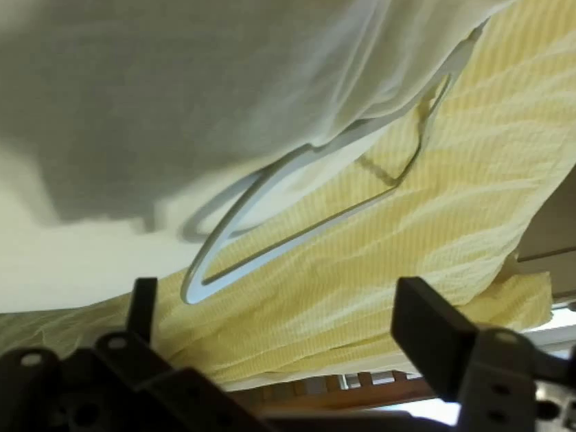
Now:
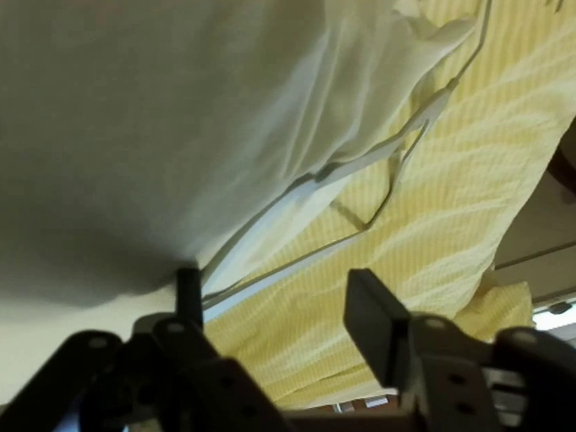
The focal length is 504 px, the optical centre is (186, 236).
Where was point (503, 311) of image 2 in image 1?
[521, 299]
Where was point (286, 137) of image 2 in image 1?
[343, 61]
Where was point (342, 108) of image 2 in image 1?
[394, 46]
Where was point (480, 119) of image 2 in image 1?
[522, 91]
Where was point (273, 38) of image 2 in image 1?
out of view
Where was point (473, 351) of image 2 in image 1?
on the gripper
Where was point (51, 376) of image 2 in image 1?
on the gripper
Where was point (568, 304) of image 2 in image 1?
out of view
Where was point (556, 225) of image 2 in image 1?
out of view
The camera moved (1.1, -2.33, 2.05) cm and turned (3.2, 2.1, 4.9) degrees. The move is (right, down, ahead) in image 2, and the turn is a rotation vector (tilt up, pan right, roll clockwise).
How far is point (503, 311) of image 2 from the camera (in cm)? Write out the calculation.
Same point in image 1: (521, 299)
Lens distortion: small
Corrected for the turn = (521, 299) rotated by (-3.2, -2.1, -4.9) degrees = (502, 298)
Parallax in y = 298 − 311 = -13 px
Pixels from centre = 298 − 236 = 62 px
Depth = (focal length × move down − pixels from centre × move ahead) / parallax = (504 × (-2.33) − 62 × 2.05) / (-13) = (-1174.32 − 127.1) / (-13) = -1301.42 / (-13) = 100.1 cm
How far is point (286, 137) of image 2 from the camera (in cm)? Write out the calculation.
Same point in image 1: (343, 61)
Lens distortion: small
Corrected for the turn = (343, 61) rotated by (-3.2, -2.1, -4.9) degrees = (307, 82)
Parallax in y = 82 − 137 = -55 px
Pixels from centre = 82 − 236 = -154 px
Depth = (focal length × move down − pixels from centre × move ahead) / parallax = (504 × (-2.33) − (-154) × 2.05) / (-55) = (-1174.32 − (-315.7)) / (-55) = -858.62 / (-55) = 15.6 cm
